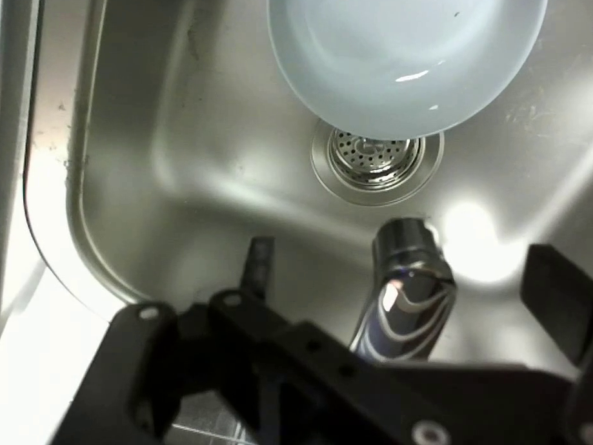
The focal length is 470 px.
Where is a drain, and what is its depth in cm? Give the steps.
Position in the image: (373, 172)
Endpoints: (312, 160), (433, 172)
Span in pixels = √((433 - 312)² + (172 - 160)²) = 122 px
True span ≈ 11.7 cm
Depth = focal length × true span / span in pixels = 470 × 11.7 / 122 = 45.1 cm
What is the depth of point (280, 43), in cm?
34.1
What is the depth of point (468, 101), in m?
0.357
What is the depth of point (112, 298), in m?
0.330
